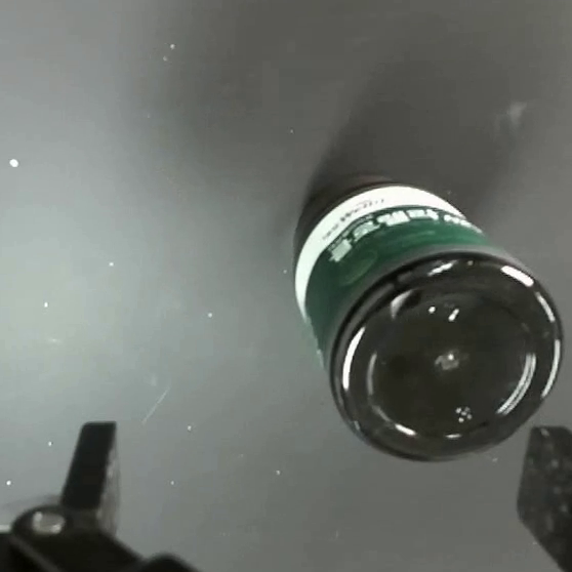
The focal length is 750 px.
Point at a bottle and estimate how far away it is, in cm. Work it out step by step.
Position in the image: (429, 311)
Endpoints: (320, 353), (530, 272)
Span in pixels = √((530 − 320)² + (353 − 272)²) = 225 px
True span ≈ 6.0 cm
Distance from the camera = focal length × true span / span in pixels = 750 × 6.0 / 225 = 20.0 cm
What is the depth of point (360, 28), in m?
0.277
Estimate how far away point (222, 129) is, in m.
0.293
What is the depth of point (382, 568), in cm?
39.4
